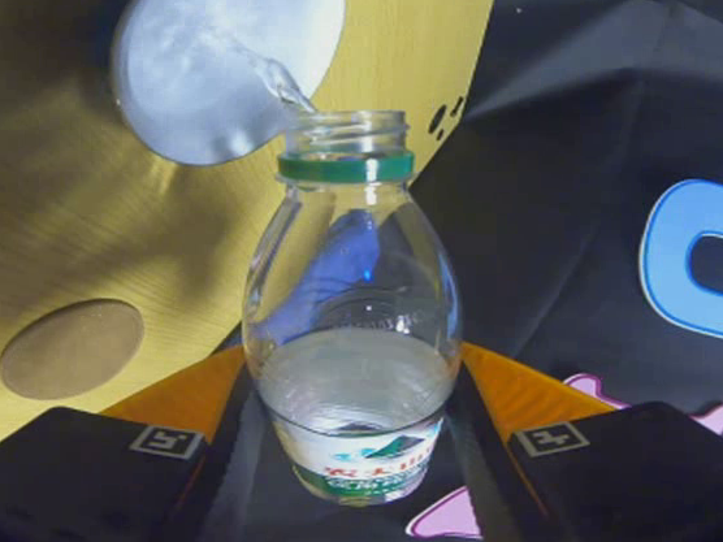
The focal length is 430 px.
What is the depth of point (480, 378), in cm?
11.2
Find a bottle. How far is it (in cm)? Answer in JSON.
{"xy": [354, 307], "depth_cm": 10.1}
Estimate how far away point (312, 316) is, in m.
0.102
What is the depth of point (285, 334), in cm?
10.5
